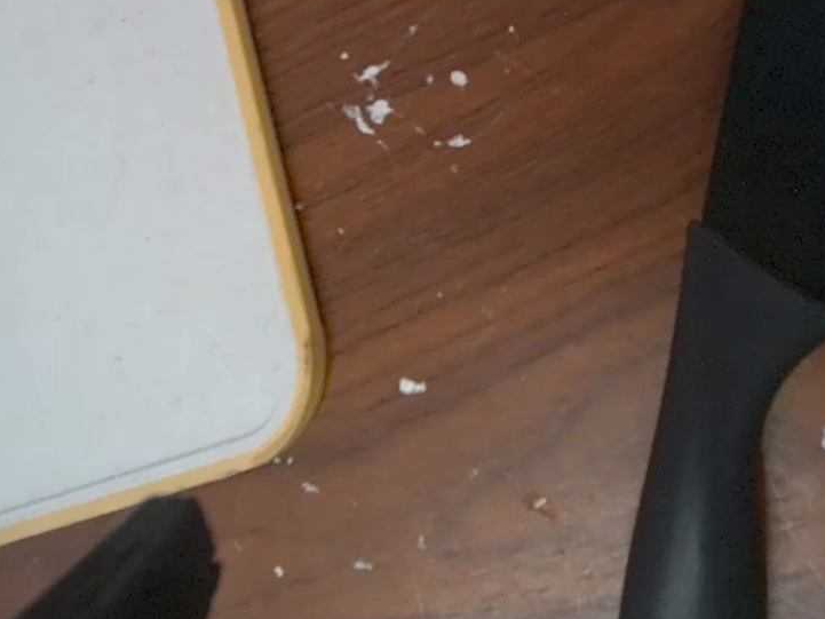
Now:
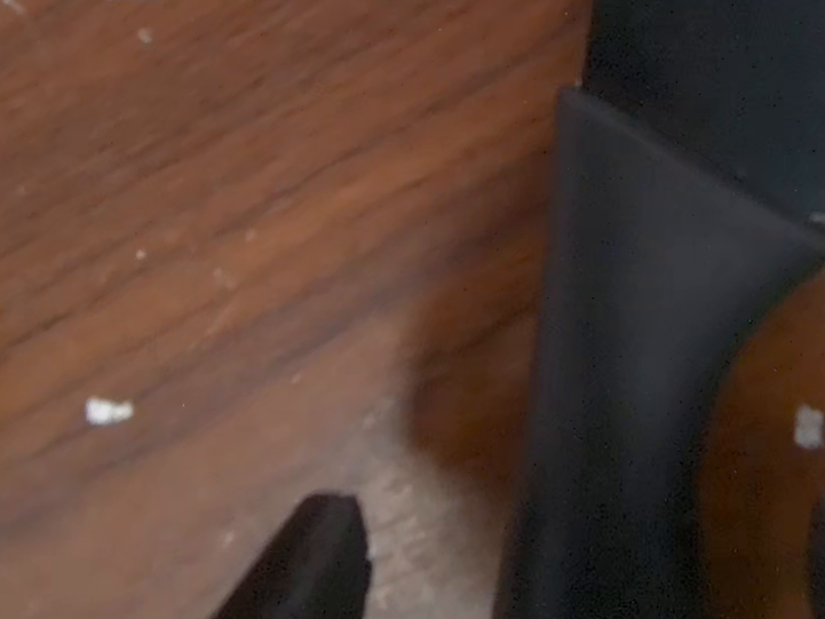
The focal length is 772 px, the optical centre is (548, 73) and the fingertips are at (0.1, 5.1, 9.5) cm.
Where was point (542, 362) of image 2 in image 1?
[671, 382]
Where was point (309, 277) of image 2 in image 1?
[535, 317]
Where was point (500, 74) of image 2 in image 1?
[654, 208]
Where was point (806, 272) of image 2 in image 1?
[823, 338]
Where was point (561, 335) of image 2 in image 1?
[682, 367]
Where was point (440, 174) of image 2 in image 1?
[615, 263]
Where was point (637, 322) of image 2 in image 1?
[725, 357]
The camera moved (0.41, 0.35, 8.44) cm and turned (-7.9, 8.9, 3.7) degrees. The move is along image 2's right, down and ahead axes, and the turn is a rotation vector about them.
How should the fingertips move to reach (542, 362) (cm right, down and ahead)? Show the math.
Same point in image 1: (671, 382)
Lens distortion: small, but non-square pixels can throw off triangulation
Estimated depth: about 9.6 cm
Right of the camera: about -0.1 cm
Down from the camera: about 3.4 cm
From the fingertips = (right, down, depth) - fingertips = (-0.1, 3.4, 9.6) - (0.1, 5.1, 9.5) = (-0.2, -1.7, 0.1) cm
If I closed now, would that point be between the fingertips? maybe
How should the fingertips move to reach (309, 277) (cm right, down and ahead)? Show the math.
Same point in image 1: (535, 317)
Lens distortion: small
With the camera's turn undone = (535, 317) rotated by (7.9, -8.9, -3.7) degrees = (428, 211)
Shift in x = 428 - 309 = 119 px
Pixels from centre = 428 - 548 = -120 px
Depth = (focal length * move right - pixels from centre * move ahead) / shift = (772 * 0.41 - (-120) * 8.44) / 119 = (316.52 - (-1012.8)) / 119 = 1329.32 / 119 = 11.2 cm
Right of the camera: about -3.5 cm
Down from the camera: about 2.8 cm
From the fingertips = (right, down, depth) - fingertips = (-3.5, 2.8, 11.2) - (0.1, 5.1, 9.5) = (-3.6, -2.3, 1.7) cm
If I closed now, would that point be between the fingertips? no
